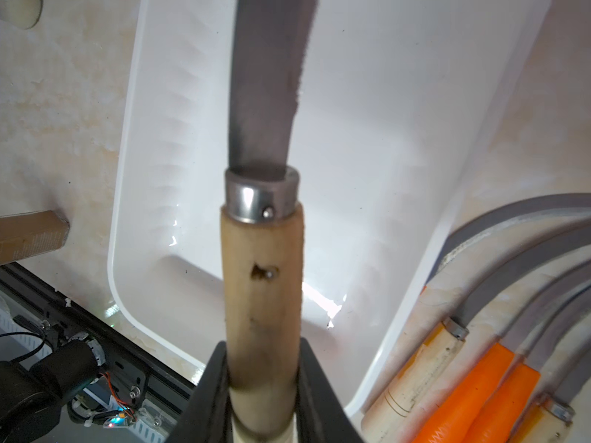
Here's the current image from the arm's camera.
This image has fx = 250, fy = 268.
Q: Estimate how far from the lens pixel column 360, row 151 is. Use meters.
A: 0.226
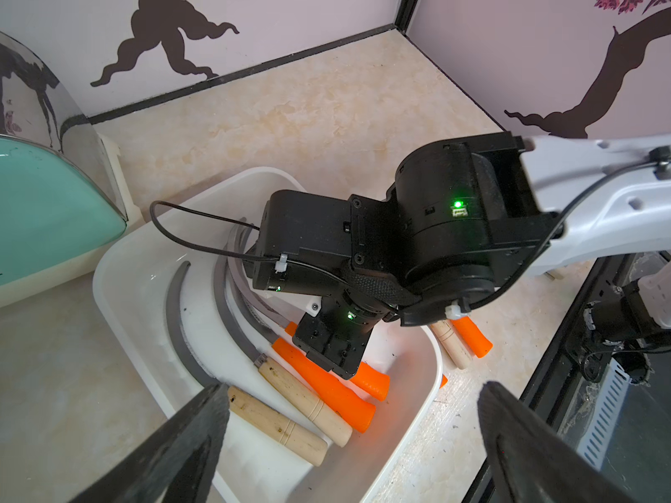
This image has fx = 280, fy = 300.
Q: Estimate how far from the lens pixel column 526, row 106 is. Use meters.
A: 0.655
